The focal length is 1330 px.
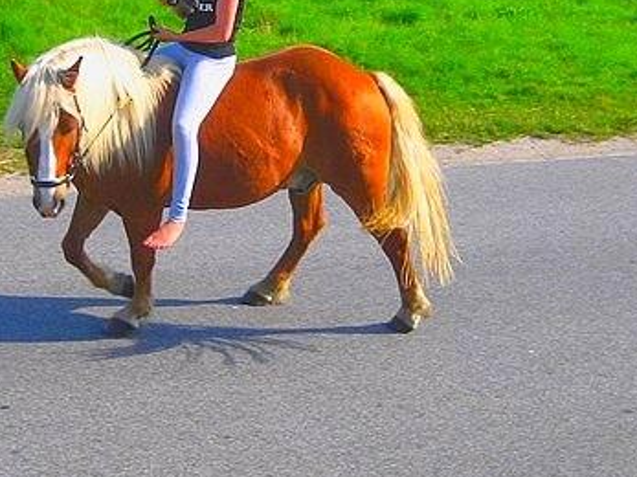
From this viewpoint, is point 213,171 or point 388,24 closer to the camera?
point 213,171

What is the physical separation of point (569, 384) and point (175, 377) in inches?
72.9

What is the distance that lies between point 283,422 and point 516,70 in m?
7.22

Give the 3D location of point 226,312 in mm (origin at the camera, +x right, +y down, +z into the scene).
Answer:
(-479, 386, 6983)

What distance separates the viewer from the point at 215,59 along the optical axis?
6.26 meters

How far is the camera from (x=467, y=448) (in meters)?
5.73

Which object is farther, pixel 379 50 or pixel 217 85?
pixel 379 50

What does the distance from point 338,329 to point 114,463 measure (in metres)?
1.79

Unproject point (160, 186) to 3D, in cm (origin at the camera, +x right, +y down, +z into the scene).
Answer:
(-75, -25, 629)

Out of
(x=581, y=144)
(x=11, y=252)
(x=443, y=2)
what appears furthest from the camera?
(x=443, y=2)

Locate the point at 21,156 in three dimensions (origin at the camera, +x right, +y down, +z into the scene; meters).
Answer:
(-2.07, -0.57, 9.21)

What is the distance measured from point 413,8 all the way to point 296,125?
8.41 metres

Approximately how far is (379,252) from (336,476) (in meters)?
2.72

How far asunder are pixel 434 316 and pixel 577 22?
330 inches

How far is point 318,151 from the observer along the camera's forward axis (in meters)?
6.56

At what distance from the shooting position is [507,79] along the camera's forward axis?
1213 centimetres

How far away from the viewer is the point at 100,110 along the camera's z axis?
5906 millimetres

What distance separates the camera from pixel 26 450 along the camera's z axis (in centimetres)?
546

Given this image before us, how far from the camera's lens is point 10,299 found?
6.95m

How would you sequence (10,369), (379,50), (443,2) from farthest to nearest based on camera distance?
(443,2) → (379,50) → (10,369)

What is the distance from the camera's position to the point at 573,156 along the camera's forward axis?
33.1 ft

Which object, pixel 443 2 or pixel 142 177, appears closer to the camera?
pixel 142 177

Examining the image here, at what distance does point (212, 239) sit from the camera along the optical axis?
8014mm
